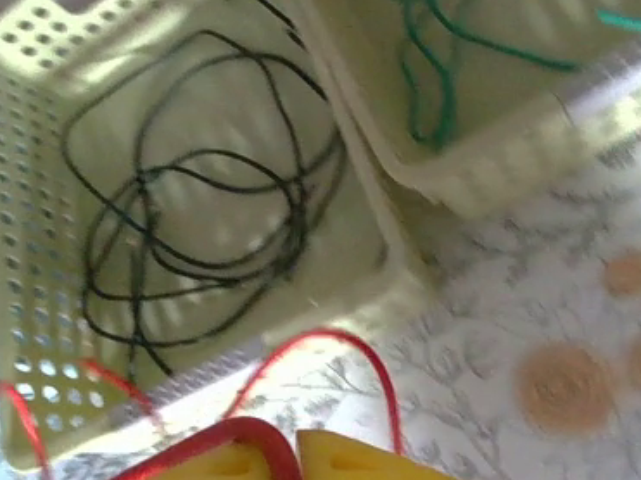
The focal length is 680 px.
Any idea how far pixel <536, 265> is from pixel <165, 327>? [inches] Use a full sentence. -> The Euclidean distance from pixel <536, 265> to pixel <165, 327> measures 8.0 inches.
How far from the camera would you say pixel <536, 265> is? [inches] Use a full sentence. -> The camera sees pixel <536, 265> at a depth of 12.1 inches.
Tell me the distance between pixel <634, 47> and pixel <602, 318>. [inches] Use a full sentence. -> The Euclidean distance from pixel <634, 47> to pixel <602, 318> measures 4.5 inches.
How far are pixel <59, 92> and pixel <90, 339> from each other? [inches] Use a full sentence. -> In the real scene, pixel <59, 92> and pixel <90, 339> are separated by 7.7 inches, point to point.
What depth would a depth sensor at the camera report for pixel <602, 318>? [inches] Use a full sentence. -> The image puts pixel <602, 318> at a depth of 11.4 inches.
Where along the depth axis is pixel <503, 341>, counting from the camera? [inches] Use a full sentence. -> Pixel <503, 341> sits 12.0 inches from the camera.
